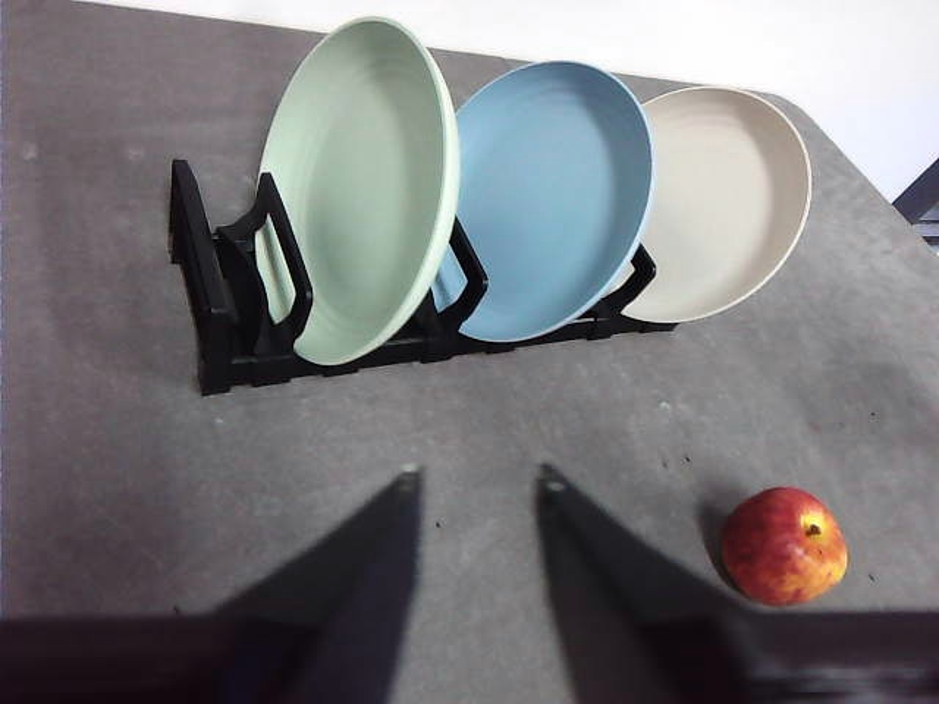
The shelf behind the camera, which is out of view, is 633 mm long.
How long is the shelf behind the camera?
633 mm
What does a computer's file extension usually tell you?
The file's type or format
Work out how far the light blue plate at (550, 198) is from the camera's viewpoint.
47.1 centimetres.
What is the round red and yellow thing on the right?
It looks like an apple, possibly an artificial one.
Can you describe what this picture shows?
Three pastel plates stand in a black rack on a grey surface, with a red and yellow fruit nearby and a gripper's dark, blurry fingers in the foreground.
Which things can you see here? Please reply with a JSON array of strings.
["green plate", "blue plate", "cream plate", "black plate rack", "red and yellow apple", "gripper fingers"]
